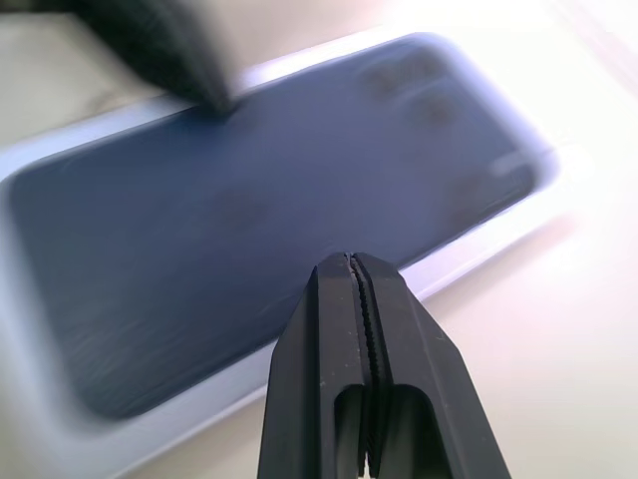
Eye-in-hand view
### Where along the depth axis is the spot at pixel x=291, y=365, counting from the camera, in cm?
6.4 cm.

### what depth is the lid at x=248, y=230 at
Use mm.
103 mm.

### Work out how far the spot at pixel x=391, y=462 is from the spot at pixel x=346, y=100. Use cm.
10.7 cm.

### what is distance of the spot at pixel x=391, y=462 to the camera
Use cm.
6.5 cm.

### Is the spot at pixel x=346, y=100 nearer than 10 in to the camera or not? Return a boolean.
True

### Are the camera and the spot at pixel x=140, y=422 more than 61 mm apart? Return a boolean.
True

